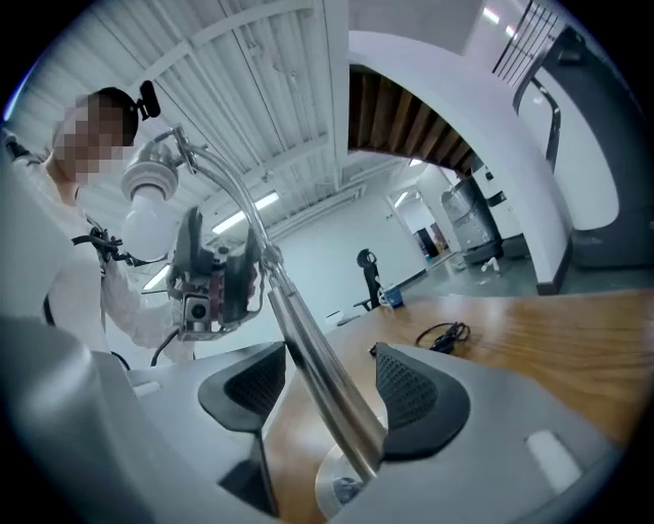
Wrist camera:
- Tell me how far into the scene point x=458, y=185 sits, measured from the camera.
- 4.8 feet
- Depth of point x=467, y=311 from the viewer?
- 1.0 feet
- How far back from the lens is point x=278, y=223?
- 10.3 feet
